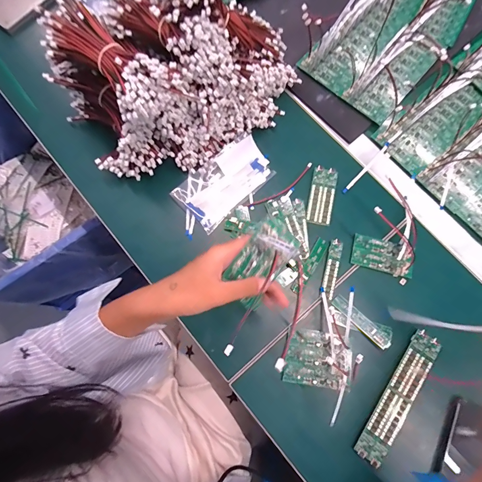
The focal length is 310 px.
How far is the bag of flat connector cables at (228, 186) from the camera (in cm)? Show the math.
Edge pixels: (185, 233), (266, 157)
Physical span: about 16.1 cm
Span in pixels = sqrt((266 - 185)^2 + (233 - 157)^2) = 111 px
Depth = focal length * physical span / span in pixels = 310 * 16.1 / 111 = 45.0 cm
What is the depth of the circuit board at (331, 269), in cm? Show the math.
Edge pixels: (337, 239), (326, 296)
Physical span: about 8.1 cm
Span in pixels = sqrt((337 - 326)^2 + (296 - 239)^2) = 58 px
Depth = focal length * physical span / span in pixels = 310 * 8.1 / 58 = 43.3 cm
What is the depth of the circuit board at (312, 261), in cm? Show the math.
Edge pixels: (325, 240), (293, 291)
Physical span: about 8.4 cm
Span in pixels = sqrt((325 - 293)^2 + (291 - 240)^2) = 60 px
Depth = focal length * physical span / span in pixels = 310 * 8.4 / 60 = 43.4 cm
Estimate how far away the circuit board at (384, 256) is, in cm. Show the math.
Edge pixels: (350, 253), (412, 268)
Physical span: about 8.7 cm
Span in pixels = sqrt((412 - 350)^2 + (268 - 253)^2) = 64 px
Depth = focal length * physical span / span in pixels = 310 * 8.7 / 64 = 42.1 cm
